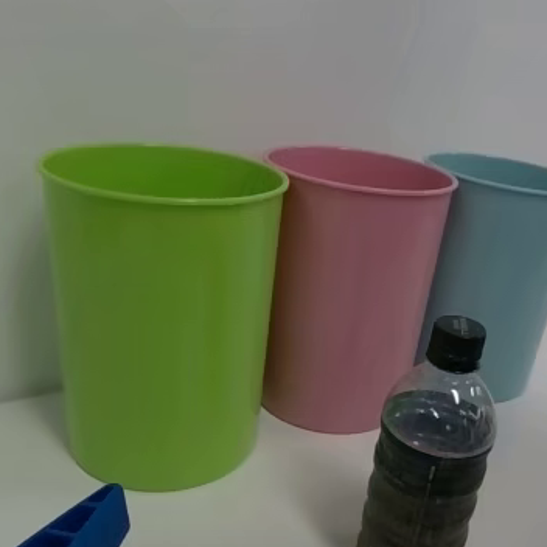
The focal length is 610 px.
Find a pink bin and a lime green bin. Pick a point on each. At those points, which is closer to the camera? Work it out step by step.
Pink bin: pixel (356, 282), depth ≈ 48.1 cm
Lime green bin: pixel (159, 308), depth ≈ 38.4 cm
Comparison: 38.4 < 48.1
Closer: lime green bin
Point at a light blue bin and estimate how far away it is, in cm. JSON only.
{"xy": [508, 266], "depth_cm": 56.2}
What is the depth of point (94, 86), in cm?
45.4
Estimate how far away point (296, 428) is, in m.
0.548
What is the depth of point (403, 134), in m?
0.645
